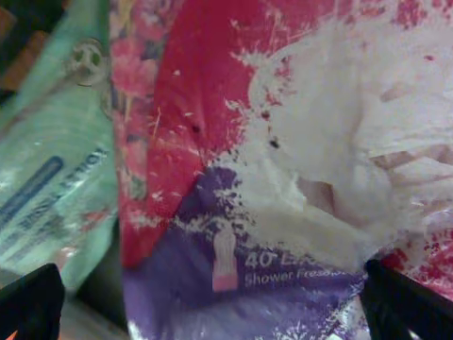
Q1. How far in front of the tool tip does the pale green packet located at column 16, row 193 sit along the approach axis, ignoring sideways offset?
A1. 0.017 meters

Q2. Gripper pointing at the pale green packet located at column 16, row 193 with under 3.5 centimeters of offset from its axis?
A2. no

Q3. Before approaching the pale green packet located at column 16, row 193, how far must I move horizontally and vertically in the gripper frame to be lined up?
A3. 0.065 meters to the left; 0.021 meters up

